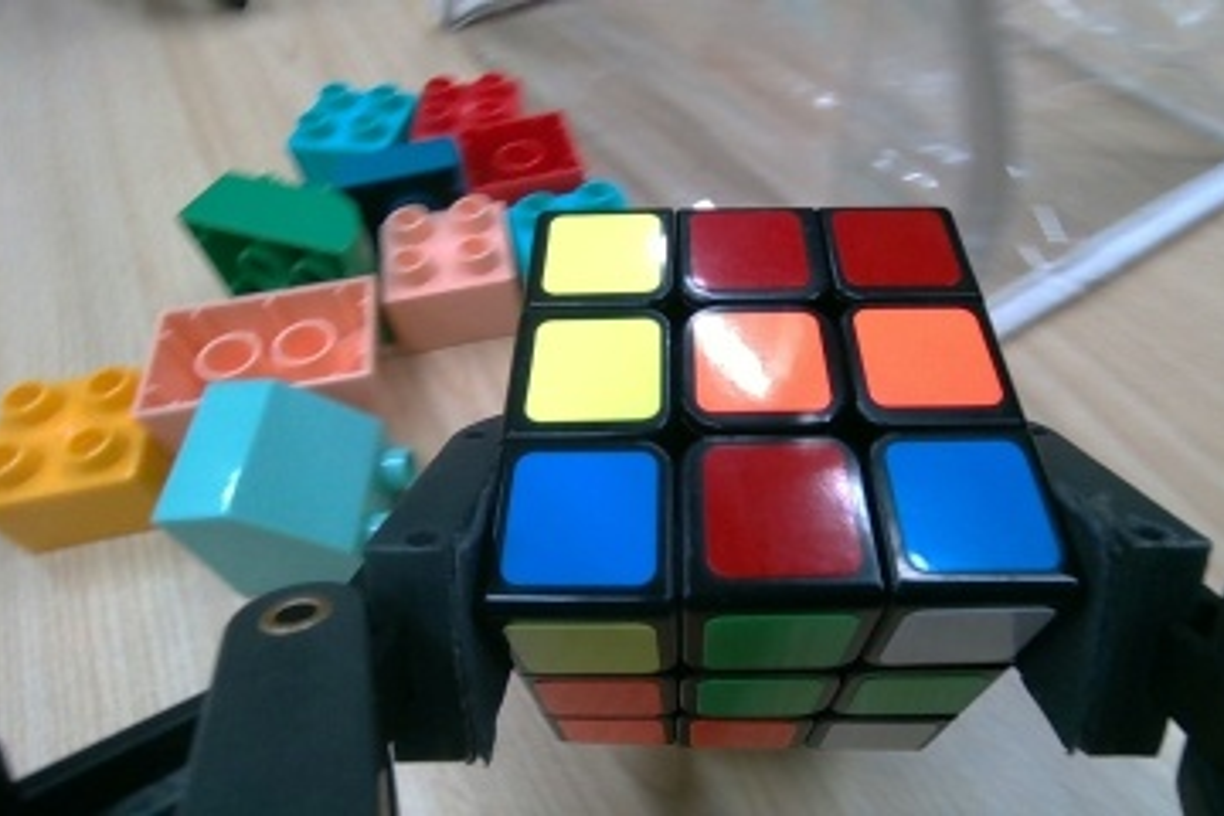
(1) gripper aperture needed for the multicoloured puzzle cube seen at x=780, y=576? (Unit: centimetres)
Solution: Somewhere near 5.4 centimeters.
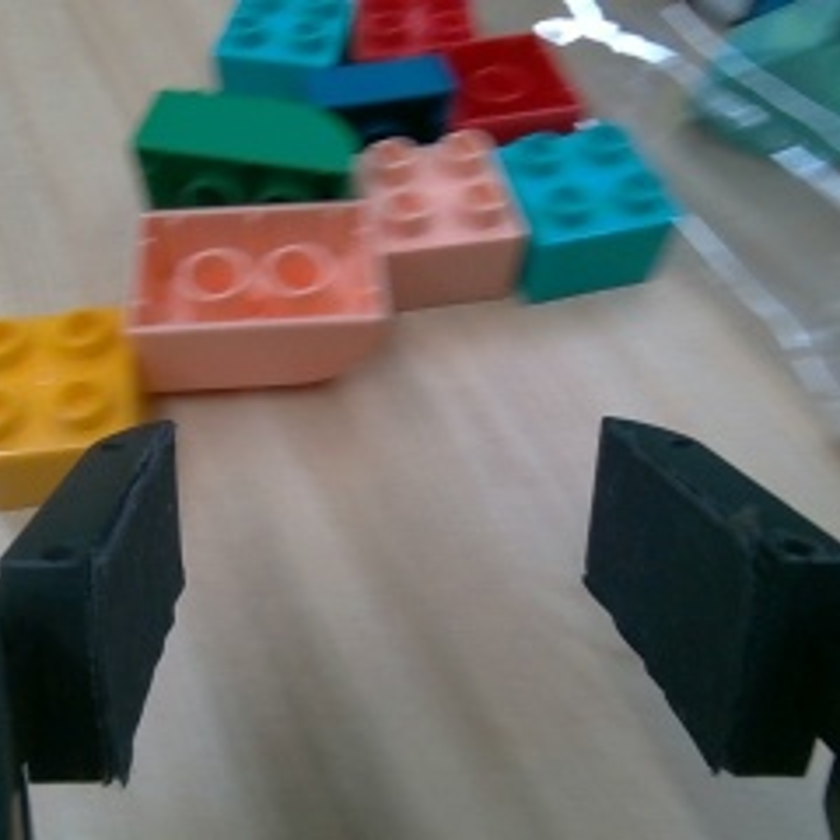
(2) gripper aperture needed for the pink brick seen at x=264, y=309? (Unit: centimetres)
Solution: Somewhere near 4.8 centimeters.
